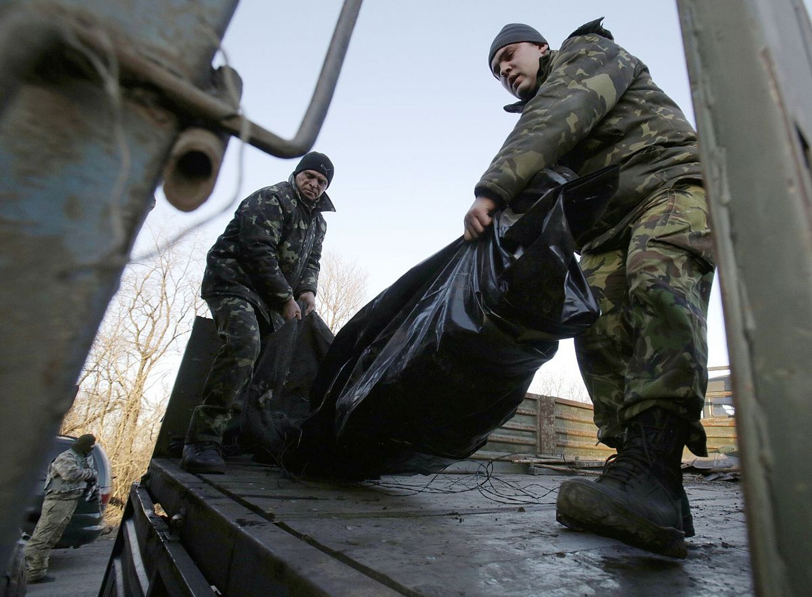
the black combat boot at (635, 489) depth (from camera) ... 1395mm.
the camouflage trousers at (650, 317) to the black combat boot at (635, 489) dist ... 436mm.
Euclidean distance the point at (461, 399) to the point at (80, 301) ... 1110mm.
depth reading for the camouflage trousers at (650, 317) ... 1555mm.
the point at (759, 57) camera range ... 723mm.
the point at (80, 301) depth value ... 639mm.
